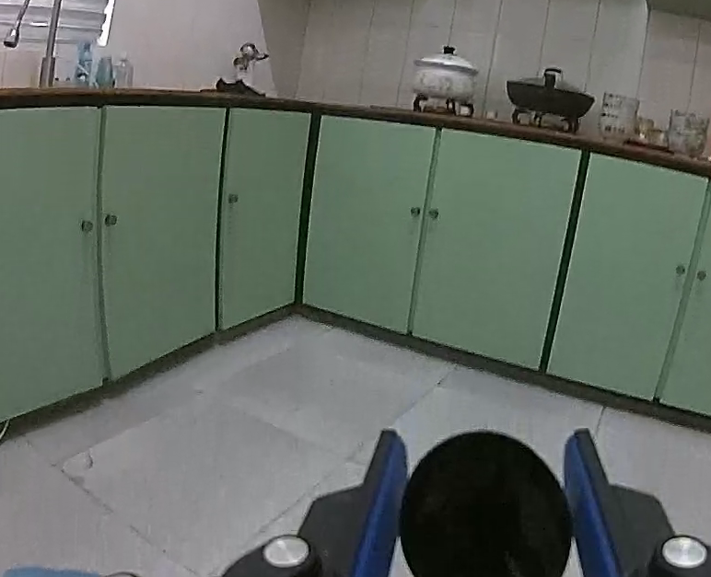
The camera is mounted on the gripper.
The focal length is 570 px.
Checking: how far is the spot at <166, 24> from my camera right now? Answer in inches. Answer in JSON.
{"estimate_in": 73.2}
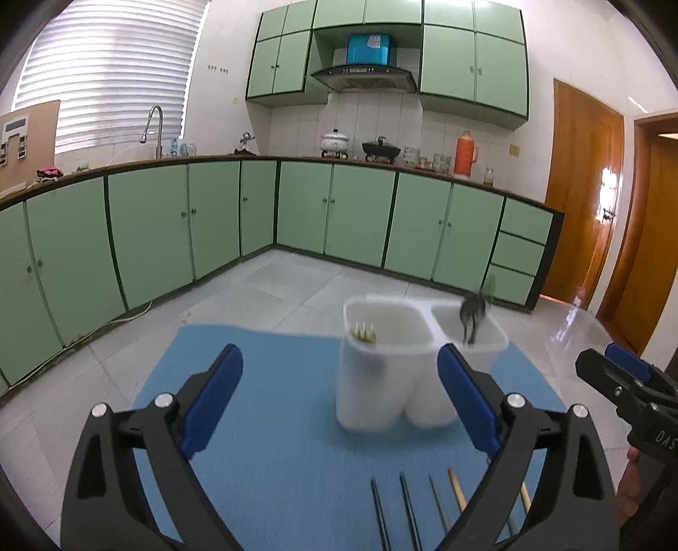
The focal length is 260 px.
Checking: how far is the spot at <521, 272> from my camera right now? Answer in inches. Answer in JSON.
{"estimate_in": 57.8}
